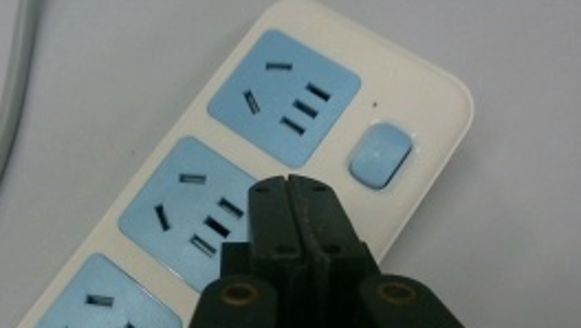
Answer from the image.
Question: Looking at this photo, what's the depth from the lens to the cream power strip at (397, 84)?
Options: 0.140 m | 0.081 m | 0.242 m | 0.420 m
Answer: 0.140 m

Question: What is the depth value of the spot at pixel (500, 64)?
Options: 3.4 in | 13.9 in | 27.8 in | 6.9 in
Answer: 6.9 in

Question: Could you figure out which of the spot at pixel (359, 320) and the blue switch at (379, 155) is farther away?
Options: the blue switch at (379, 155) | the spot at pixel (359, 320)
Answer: the blue switch at (379, 155)

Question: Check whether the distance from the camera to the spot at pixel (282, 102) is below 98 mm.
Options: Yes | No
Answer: No

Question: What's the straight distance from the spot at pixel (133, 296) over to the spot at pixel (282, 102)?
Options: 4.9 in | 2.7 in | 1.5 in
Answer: 2.7 in

